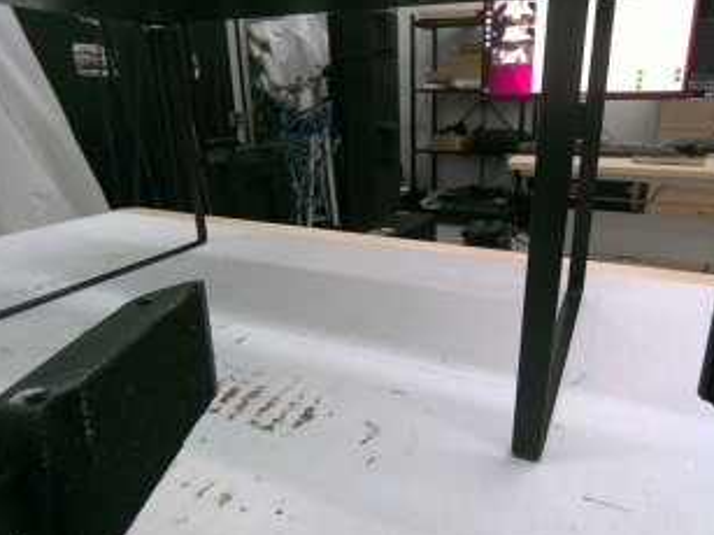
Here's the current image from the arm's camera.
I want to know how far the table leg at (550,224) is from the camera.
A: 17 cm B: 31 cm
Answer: A
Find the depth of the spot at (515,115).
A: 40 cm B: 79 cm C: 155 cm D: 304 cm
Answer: D
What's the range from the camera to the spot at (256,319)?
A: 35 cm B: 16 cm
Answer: A
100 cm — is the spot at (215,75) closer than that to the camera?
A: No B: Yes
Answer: A
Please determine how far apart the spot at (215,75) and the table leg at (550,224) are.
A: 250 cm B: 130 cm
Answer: A
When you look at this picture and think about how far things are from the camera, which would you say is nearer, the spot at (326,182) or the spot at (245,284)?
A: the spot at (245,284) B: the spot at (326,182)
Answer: A
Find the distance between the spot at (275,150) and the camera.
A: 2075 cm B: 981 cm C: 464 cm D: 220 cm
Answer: D
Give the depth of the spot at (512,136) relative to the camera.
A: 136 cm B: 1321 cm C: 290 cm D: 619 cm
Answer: C
